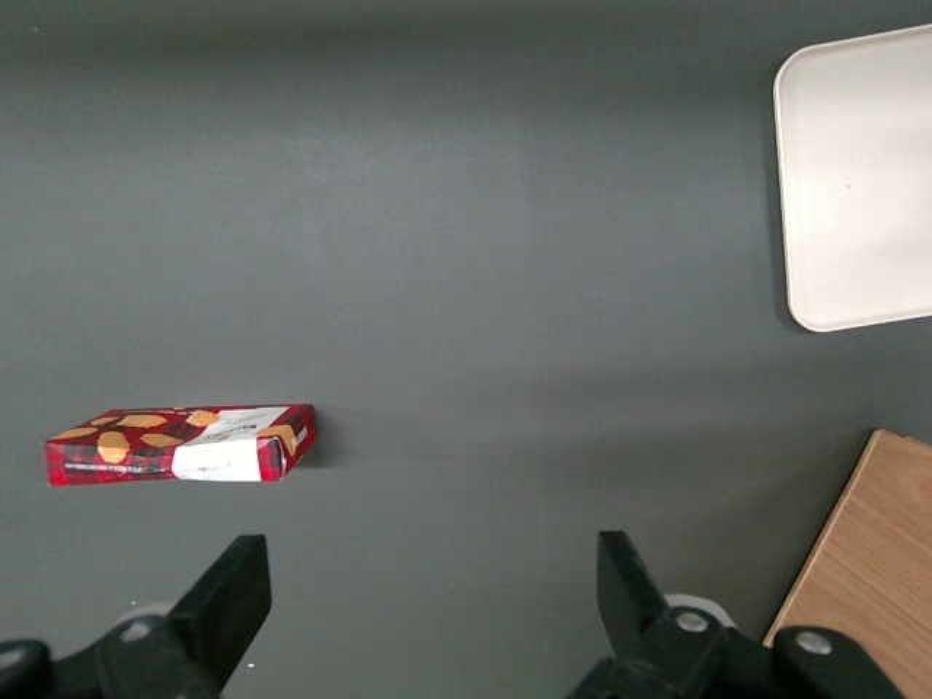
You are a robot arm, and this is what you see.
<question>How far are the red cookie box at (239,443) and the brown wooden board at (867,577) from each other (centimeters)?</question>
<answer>The brown wooden board at (867,577) lies at a distance from the red cookie box at (239,443) of about 56.9 cm.</answer>
